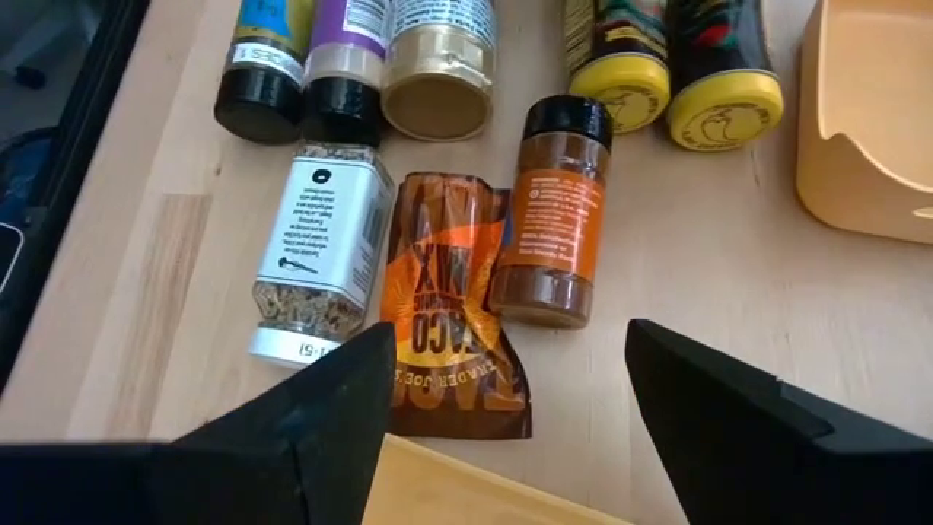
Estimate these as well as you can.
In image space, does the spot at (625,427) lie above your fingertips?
no
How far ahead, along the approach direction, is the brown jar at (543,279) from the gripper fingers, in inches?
3.5
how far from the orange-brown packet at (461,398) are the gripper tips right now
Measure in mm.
110
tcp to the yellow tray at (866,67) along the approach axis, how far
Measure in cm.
18.1
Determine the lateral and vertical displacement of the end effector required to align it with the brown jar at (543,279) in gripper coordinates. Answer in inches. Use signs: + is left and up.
[-0.8, -0.8]
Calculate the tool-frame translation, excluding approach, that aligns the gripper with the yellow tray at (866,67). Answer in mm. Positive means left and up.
[-207, 66]
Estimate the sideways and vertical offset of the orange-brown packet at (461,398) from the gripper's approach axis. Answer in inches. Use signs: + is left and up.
[0.5, -2.9]
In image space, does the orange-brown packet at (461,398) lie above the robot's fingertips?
no
